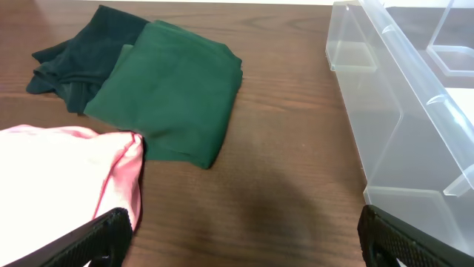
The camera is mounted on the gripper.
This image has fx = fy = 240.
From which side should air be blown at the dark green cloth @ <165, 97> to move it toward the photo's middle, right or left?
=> Left.
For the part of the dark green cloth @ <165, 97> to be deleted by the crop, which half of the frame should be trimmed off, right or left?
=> Left.
